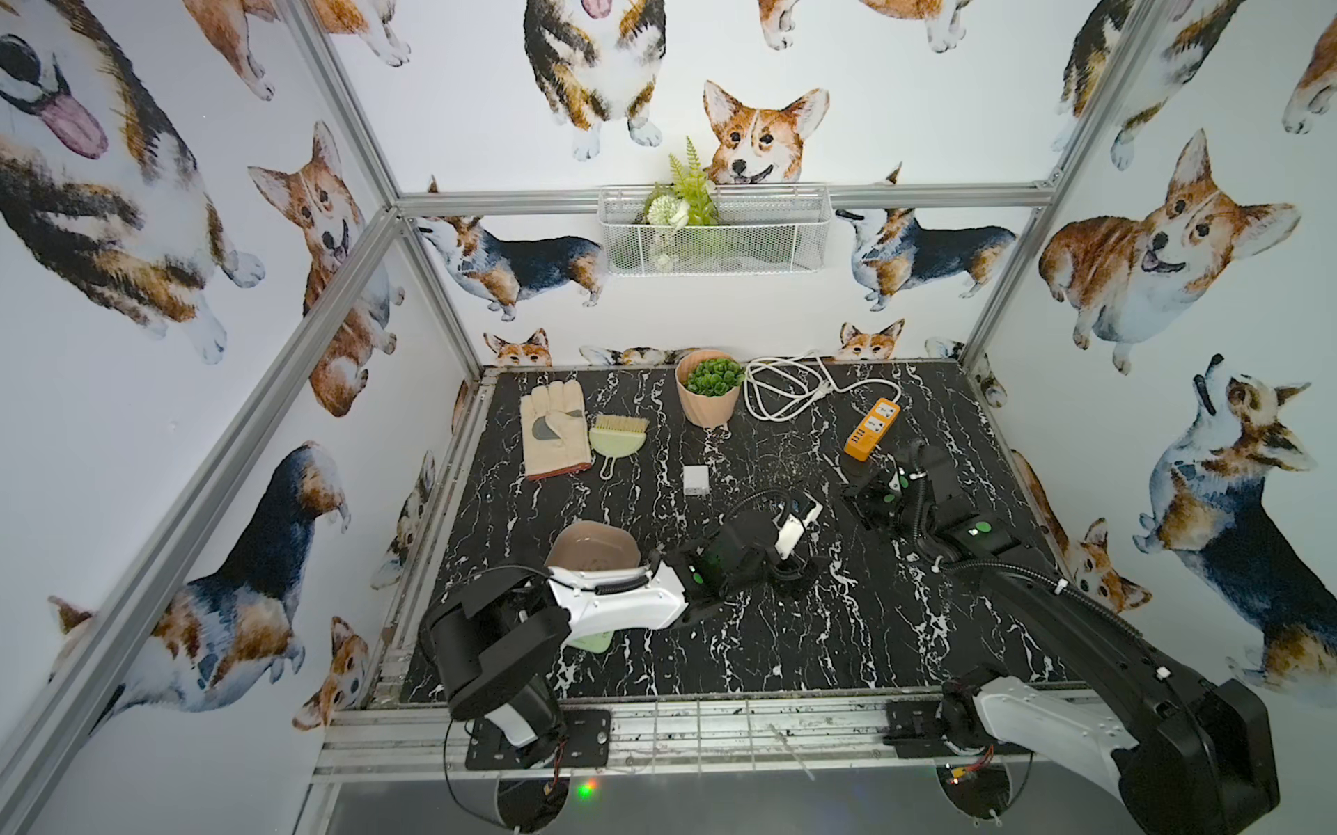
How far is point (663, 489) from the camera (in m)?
1.03
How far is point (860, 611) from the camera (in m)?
0.87
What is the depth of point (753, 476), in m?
1.04
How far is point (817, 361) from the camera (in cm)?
118.4
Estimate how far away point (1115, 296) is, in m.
0.85
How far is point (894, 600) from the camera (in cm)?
88.8
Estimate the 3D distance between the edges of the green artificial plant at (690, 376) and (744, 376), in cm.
11.1
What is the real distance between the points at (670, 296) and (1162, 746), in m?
1.00
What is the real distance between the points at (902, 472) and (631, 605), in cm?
36.2
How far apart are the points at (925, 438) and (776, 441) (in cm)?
31.6
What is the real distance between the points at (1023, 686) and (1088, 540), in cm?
42.5
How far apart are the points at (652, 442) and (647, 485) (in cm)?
10.7
